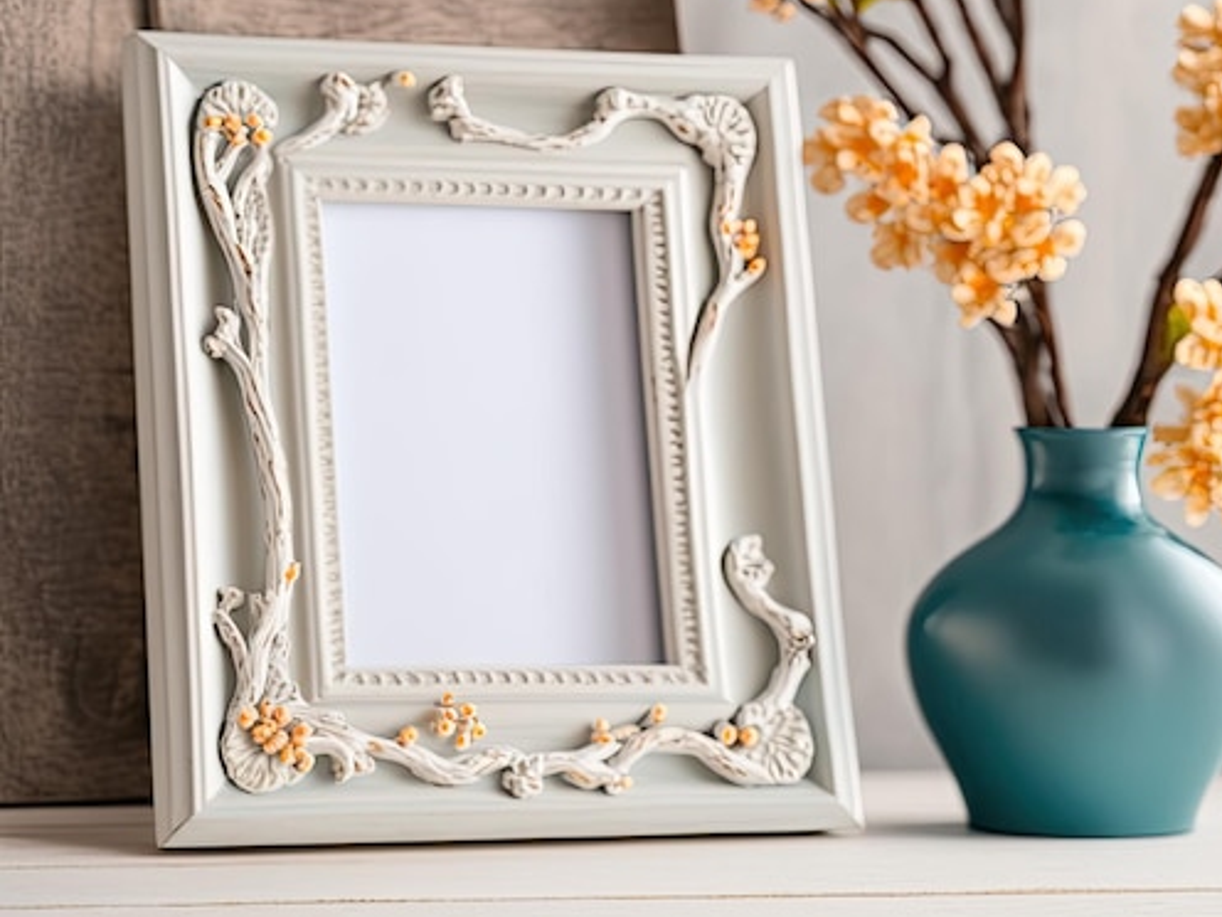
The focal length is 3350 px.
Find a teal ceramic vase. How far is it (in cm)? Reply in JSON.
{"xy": [1085, 652], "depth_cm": 117.2}
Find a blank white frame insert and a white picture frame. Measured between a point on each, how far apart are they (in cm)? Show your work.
Blank white frame insert: pixel (489, 435), depth ≈ 121.3 cm
White picture frame: pixel (481, 403), depth ≈ 121.5 cm
Difference in the image plane ≈ 1.2 cm
Depth difference = 121.5 − 121.3 = 0.2 cm
Total distance = √(difference in the image plane² + depth difference²) = √(1.2² + 0.2²) = 1.2 cm
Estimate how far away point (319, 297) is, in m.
1.19
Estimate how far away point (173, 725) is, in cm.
113.4
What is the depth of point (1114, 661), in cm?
117.2
